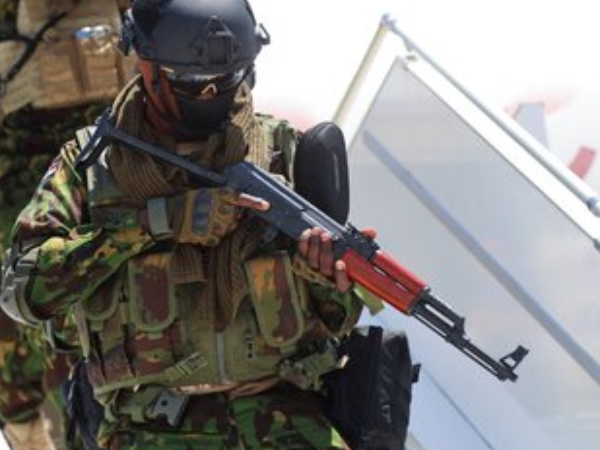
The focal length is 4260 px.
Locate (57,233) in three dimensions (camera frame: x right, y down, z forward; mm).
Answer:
(-529, 19, 9272)

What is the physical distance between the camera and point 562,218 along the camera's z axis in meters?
12.8

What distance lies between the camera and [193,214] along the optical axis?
9.12 metres

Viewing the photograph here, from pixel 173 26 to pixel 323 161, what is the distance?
1.72ft

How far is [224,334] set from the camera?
366 inches

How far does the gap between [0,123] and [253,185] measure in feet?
15.0

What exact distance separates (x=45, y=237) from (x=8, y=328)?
5002 mm

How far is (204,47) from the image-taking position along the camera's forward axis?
8977 millimetres

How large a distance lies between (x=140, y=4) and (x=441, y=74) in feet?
16.6

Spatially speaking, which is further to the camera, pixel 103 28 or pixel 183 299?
pixel 103 28

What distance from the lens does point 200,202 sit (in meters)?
9.12

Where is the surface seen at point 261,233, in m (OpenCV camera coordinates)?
(-0.09, 0.02, 9.43)

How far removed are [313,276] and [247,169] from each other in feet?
0.89

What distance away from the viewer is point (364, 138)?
15.2 metres

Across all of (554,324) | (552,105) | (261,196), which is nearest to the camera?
(261,196)

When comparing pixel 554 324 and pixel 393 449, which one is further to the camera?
pixel 554 324

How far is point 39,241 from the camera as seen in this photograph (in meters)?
9.26

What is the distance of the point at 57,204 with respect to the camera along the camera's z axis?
30.9 feet

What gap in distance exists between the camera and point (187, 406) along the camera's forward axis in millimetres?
9279

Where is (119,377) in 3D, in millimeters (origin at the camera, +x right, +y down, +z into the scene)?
(-392, 331, 9248)

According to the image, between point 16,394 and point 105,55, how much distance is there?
4.80 ft

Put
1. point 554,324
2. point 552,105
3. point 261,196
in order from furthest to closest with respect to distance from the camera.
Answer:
1. point 552,105
2. point 554,324
3. point 261,196
